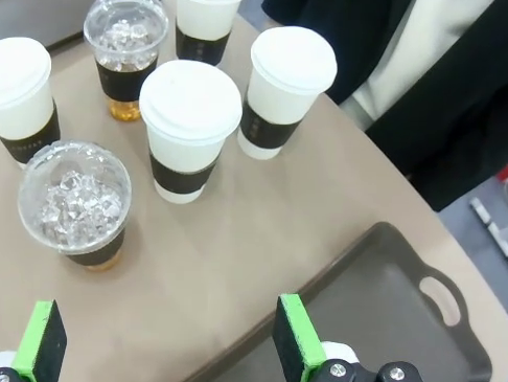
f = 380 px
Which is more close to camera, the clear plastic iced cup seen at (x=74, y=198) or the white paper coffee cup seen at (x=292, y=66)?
The clear plastic iced cup.
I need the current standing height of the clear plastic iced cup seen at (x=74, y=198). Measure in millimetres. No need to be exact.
159mm.
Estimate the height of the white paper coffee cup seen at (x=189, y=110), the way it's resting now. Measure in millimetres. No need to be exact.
168mm.
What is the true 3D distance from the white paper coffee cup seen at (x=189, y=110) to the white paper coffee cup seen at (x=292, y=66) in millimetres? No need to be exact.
120mm.
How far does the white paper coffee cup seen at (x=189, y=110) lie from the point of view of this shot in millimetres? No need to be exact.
307mm.
